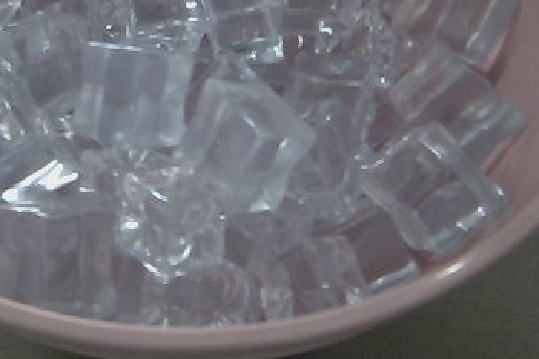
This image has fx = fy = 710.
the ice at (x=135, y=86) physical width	3 cm
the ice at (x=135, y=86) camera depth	19 cm
